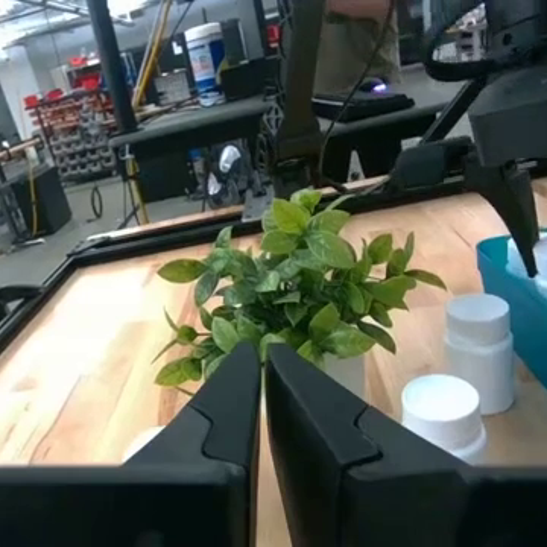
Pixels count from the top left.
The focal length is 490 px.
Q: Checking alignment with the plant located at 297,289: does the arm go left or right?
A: right
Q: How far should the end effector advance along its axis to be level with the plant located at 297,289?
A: 157 mm
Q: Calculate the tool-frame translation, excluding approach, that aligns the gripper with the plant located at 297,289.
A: 33 mm to the right, 43 mm down
